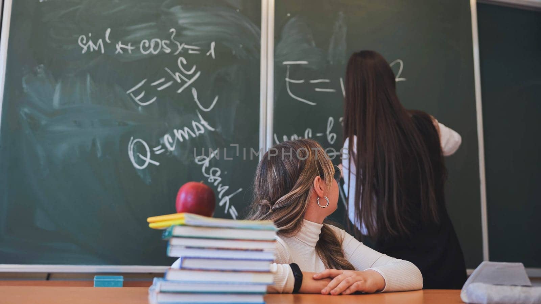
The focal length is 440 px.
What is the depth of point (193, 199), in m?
0.707
